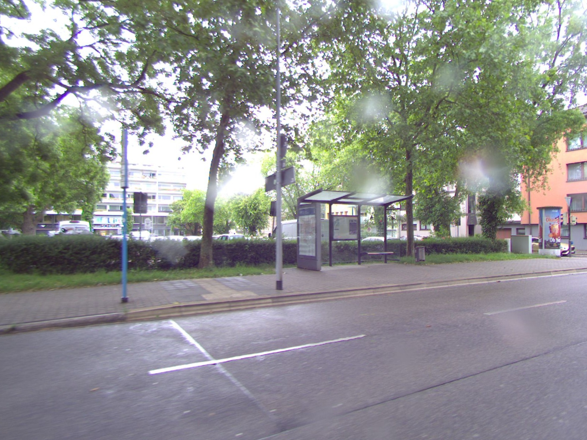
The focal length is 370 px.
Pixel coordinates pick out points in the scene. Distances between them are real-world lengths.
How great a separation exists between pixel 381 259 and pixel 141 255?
9.71 m

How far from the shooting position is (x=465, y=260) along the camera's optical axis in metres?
15.7

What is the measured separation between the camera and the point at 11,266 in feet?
36.2

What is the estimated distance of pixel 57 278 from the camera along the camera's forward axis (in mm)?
9743

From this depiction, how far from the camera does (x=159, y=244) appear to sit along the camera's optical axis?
13.4 metres

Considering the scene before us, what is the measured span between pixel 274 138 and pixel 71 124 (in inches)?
806

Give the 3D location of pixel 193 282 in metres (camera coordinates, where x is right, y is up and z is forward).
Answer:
(-2.60, -1.56, 9.61)

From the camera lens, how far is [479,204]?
2320 cm

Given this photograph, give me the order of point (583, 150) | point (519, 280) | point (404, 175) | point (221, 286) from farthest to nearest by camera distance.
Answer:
point (583, 150), point (404, 175), point (519, 280), point (221, 286)

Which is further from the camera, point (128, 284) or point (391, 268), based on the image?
point (391, 268)

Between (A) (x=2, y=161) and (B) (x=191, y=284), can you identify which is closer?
(B) (x=191, y=284)

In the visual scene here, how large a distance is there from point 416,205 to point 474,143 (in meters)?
10.8

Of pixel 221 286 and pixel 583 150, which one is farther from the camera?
pixel 583 150

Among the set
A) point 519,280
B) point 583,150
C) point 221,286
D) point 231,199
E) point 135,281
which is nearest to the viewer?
point 221,286

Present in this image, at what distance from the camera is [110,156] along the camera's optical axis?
2354 centimetres

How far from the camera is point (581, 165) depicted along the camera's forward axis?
33.1 m

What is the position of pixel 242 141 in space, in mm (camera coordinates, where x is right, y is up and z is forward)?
(-2595, 3840, 18639)

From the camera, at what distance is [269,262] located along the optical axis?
571 inches

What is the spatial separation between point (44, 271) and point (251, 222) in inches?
2042

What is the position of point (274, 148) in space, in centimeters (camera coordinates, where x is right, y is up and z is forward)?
(-49, 175, 928)

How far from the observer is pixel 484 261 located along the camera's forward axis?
15851 millimetres

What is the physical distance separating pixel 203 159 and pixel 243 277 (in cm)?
416

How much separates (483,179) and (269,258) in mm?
14562
